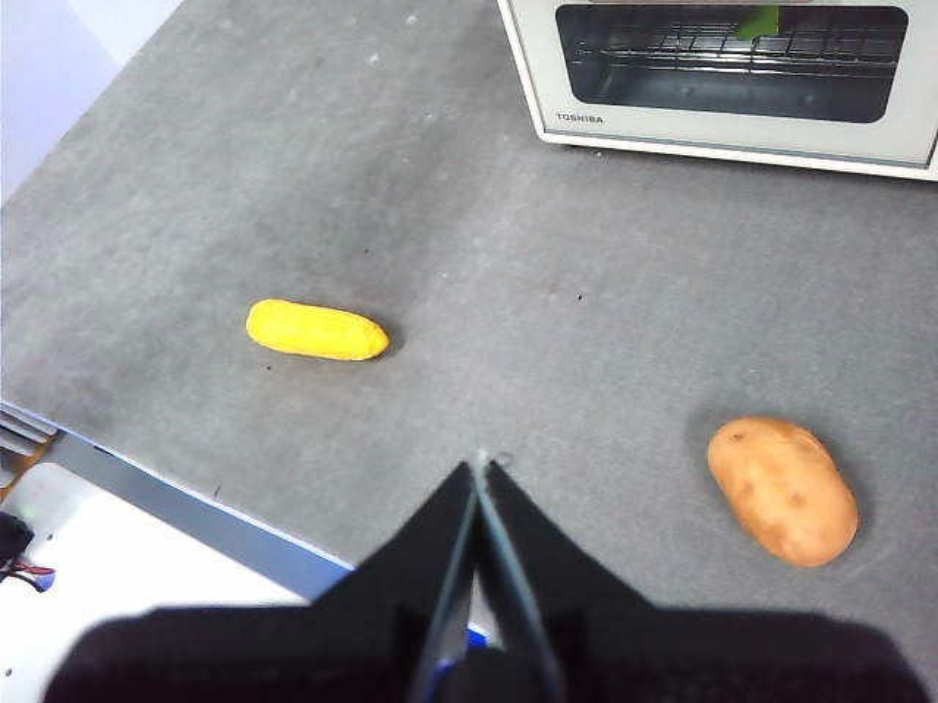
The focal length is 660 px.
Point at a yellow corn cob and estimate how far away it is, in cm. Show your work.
Position in the image: (317, 330)
Opposite edges: (314, 357), (322, 306)
Apparent size = √((322 - 314)² + (357 - 306)²) = 52 px
Actual size ≈ 4.3 cm
Depth = focal length × actual size / apparent size = 660 × 4.3 / 52 = 54.6 cm
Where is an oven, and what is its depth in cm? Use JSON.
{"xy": [733, 73], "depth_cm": 51.3}
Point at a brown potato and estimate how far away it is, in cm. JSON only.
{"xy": [783, 488], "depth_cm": 35.9}
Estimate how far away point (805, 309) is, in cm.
46.7
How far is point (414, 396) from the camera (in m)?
0.527
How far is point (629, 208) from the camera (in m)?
0.555
